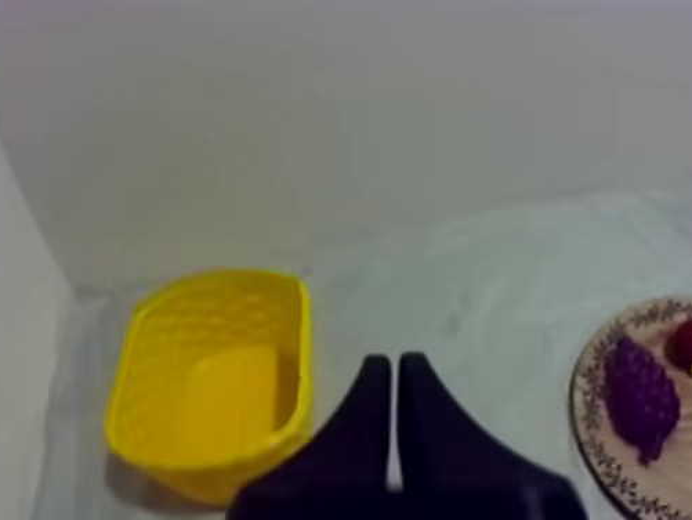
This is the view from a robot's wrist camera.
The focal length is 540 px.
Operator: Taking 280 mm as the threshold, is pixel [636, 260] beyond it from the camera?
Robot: yes
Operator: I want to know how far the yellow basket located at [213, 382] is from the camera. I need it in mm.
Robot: approx. 598 mm
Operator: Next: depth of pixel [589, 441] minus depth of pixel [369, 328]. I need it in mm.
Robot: approx. -171 mm
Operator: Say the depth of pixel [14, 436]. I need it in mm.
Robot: approx. 506 mm
